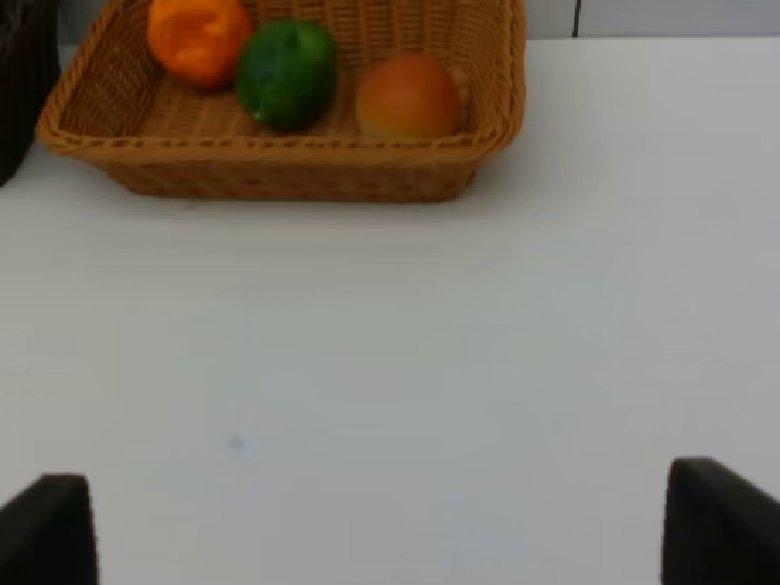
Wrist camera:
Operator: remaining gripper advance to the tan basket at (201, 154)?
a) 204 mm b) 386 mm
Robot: b
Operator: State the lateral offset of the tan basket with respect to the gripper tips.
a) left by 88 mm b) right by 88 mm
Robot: a
